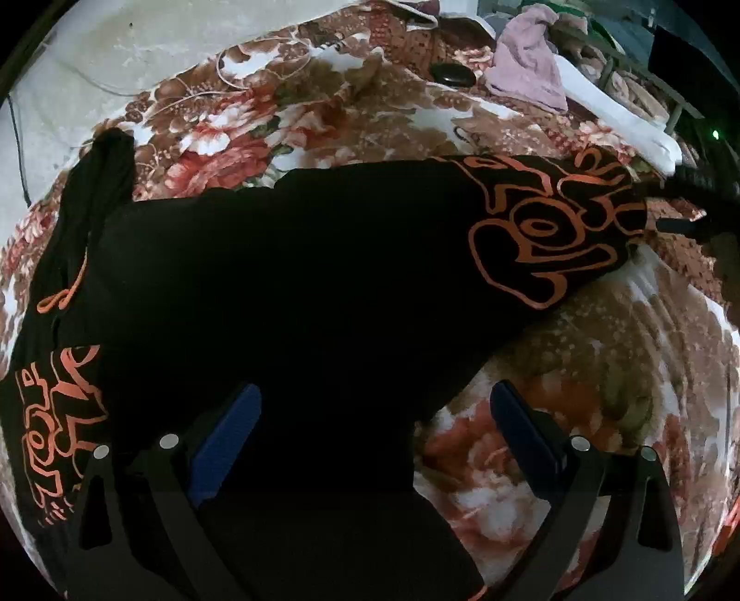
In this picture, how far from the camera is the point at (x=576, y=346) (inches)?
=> Approximately 7.0 in.
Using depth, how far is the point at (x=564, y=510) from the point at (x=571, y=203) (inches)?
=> Approximately 12.2 in.
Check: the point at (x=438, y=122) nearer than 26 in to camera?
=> Yes.
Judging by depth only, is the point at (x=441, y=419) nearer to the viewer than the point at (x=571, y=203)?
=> Yes.
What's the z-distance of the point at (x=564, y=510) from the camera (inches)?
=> Approximately 1.6 in.
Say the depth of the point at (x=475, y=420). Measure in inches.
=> Approximately 6.3 in.
